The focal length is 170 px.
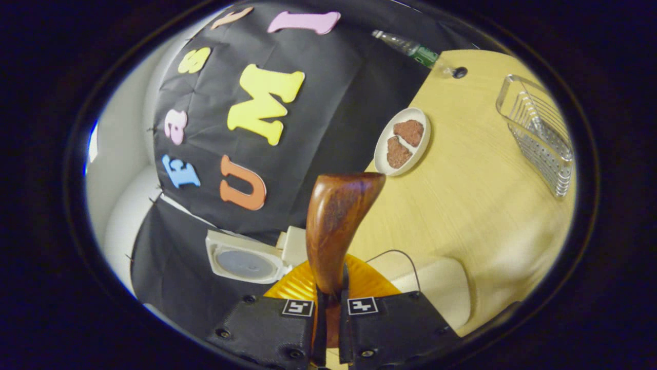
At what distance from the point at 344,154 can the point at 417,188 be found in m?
0.386

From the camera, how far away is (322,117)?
0.557 m

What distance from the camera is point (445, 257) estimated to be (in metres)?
0.173

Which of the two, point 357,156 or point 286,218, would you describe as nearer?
point 357,156

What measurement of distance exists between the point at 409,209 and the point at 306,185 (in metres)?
0.514

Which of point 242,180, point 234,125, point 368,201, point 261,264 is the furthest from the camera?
point 242,180

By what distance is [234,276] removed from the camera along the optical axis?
411 millimetres

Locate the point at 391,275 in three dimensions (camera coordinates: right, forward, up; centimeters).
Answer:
(11.5, 25.3, -18.7)

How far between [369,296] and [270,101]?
70.3 cm

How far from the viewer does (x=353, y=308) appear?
0.061m

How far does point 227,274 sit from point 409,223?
0.571 m

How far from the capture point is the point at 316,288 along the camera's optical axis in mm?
87

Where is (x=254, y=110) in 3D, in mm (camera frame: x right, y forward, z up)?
(-316, 561, 367)

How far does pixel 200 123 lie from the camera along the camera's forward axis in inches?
22.57

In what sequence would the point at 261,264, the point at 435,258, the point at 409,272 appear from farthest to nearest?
the point at 261,264 > the point at 409,272 > the point at 435,258

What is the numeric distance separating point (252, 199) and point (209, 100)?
24.91 inches

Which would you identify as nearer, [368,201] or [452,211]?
[368,201]

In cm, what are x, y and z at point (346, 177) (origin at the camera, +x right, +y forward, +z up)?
(0.7, 7.2, 0.5)

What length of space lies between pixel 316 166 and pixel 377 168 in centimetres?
30.5

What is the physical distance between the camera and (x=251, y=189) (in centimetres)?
75.4

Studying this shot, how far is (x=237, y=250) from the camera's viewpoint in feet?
1.124

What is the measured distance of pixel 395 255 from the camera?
274 millimetres

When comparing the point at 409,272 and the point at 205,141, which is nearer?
the point at 409,272
